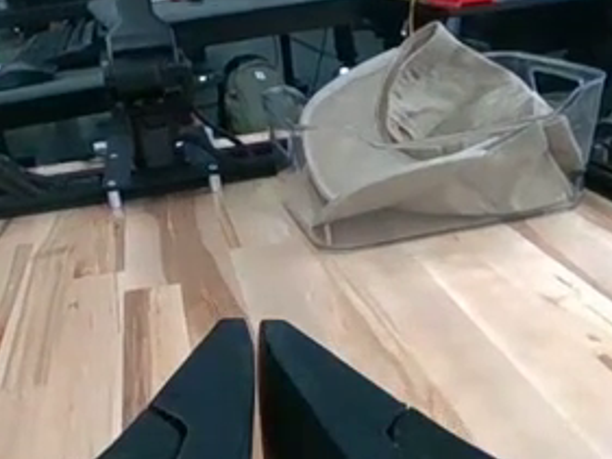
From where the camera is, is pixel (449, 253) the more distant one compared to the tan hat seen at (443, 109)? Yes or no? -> No
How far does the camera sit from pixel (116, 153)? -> 0.785 metres
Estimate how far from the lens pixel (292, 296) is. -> 0.519 metres
